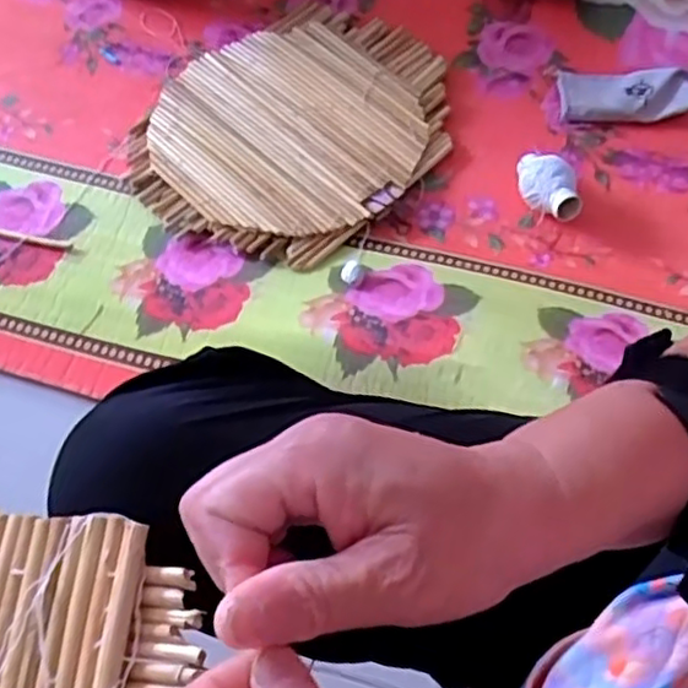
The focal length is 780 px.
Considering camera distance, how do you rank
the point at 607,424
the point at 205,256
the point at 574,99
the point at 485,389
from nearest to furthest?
1. the point at 607,424
2. the point at 485,389
3. the point at 205,256
4. the point at 574,99

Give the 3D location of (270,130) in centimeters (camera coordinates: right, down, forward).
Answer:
(-8.8, -25.5, 93.0)

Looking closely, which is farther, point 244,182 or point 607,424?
point 244,182

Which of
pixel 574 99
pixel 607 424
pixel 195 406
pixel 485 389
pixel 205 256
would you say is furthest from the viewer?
pixel 574 99

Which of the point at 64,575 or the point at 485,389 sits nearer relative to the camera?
the point at 64,575

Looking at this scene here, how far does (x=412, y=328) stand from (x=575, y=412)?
486 millimetres

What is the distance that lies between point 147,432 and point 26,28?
0.928 m

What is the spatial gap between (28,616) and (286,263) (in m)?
0.583

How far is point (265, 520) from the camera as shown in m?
0.229

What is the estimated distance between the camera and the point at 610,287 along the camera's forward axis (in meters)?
0.836

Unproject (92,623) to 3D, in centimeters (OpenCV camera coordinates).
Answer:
(-10.1, 11.2, 30.9)

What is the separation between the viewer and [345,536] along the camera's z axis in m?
0.231

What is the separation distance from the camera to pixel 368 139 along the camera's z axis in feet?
3.032

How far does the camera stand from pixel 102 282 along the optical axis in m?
0.855

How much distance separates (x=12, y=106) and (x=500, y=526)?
97.0cm

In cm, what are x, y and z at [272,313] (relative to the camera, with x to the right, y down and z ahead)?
(-7.5, -3.2, 81.1)

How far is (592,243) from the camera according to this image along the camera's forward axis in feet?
2.862

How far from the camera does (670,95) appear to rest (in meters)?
0.947

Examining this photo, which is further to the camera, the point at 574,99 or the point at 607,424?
the point at 574,99

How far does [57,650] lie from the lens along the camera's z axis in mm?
307

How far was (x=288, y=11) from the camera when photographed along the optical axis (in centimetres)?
106.7

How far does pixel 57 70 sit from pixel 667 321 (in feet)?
2.713

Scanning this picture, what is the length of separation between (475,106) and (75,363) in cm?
56.7
